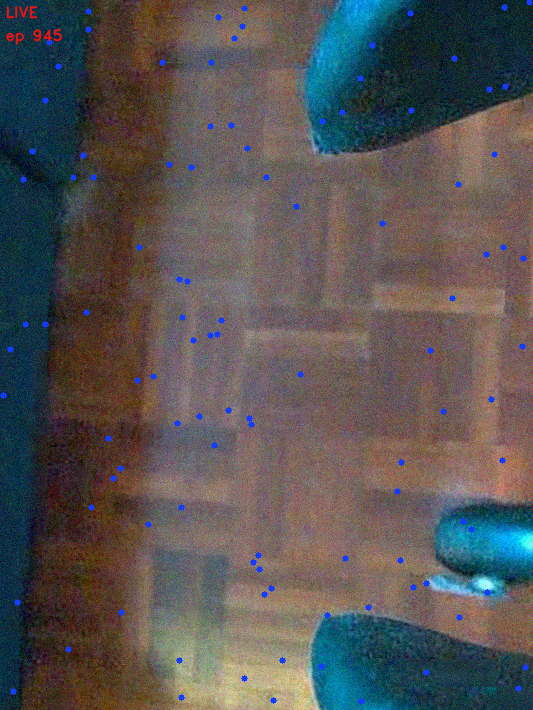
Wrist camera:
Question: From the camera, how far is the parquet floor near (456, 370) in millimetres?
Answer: 675

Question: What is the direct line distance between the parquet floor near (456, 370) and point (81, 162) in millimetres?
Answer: 445

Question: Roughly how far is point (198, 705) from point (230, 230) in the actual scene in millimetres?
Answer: 476

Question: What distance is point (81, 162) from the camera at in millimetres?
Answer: 759

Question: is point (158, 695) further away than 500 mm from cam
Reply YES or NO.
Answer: YES.

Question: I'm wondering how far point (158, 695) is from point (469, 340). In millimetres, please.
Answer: 463

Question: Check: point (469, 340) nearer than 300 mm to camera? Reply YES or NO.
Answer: NO.

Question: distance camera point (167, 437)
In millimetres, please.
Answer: 708

